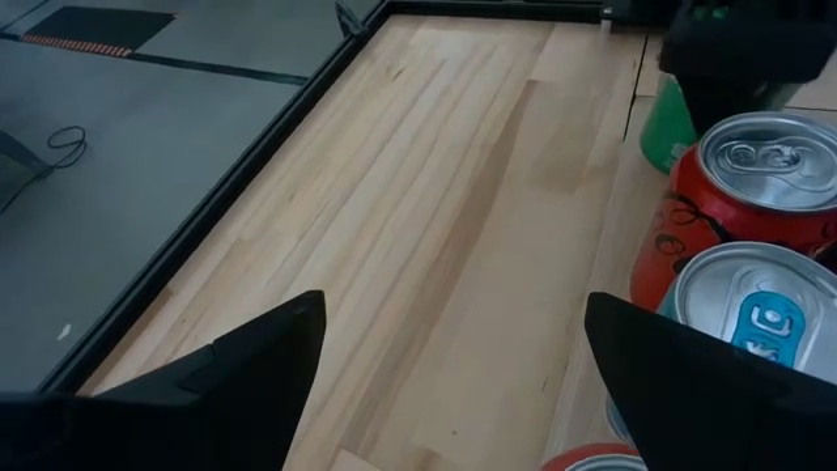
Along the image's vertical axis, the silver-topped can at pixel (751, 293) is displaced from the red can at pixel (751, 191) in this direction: down.
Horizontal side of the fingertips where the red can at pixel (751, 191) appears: right
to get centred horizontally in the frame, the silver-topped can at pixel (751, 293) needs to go left.
